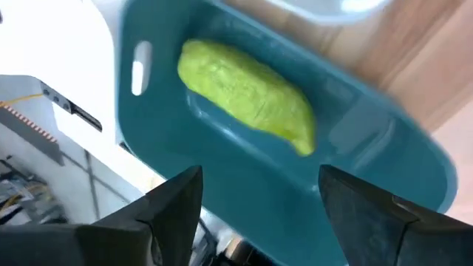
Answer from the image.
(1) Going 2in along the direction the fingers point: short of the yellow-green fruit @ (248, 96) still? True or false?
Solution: True.
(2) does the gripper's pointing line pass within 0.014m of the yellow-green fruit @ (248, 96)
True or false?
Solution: False.
